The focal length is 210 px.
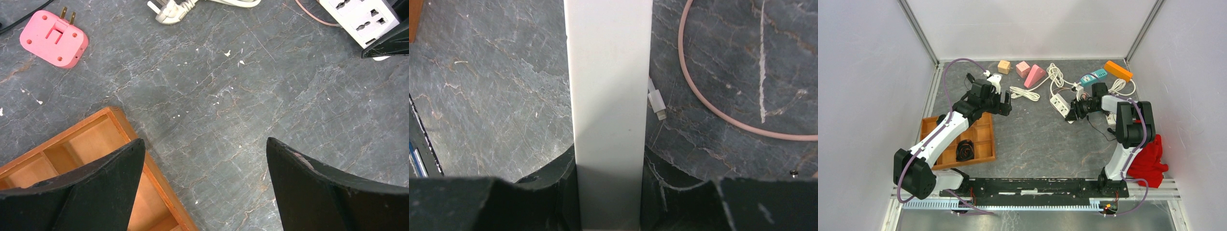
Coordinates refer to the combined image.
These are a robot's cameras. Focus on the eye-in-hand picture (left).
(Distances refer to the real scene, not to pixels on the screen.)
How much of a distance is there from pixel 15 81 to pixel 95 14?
5.39 inches

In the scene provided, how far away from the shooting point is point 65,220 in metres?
0.065

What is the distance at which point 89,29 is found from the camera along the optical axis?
28.7 centimetres

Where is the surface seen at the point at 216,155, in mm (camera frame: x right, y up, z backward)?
(17, -60, -315)

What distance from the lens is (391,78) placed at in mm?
356

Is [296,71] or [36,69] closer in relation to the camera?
[36,69]

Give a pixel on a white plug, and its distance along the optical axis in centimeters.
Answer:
[166, 11], 27.4 centimeters

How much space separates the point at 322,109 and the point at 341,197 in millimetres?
313

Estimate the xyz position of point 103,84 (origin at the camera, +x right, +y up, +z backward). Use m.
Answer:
(-0.140, 0.042, -0.291)

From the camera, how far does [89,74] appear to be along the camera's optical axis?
0.288 meters

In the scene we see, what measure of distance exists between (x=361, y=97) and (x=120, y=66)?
38.9cm

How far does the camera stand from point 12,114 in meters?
0.276

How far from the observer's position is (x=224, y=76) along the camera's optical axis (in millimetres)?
314

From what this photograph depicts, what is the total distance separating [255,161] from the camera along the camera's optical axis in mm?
324

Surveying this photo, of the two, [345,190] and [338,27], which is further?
[338,27]

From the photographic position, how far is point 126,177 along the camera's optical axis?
11.4 centimetres

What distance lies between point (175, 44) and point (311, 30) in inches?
8.61

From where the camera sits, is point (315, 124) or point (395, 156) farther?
point (395, 156)
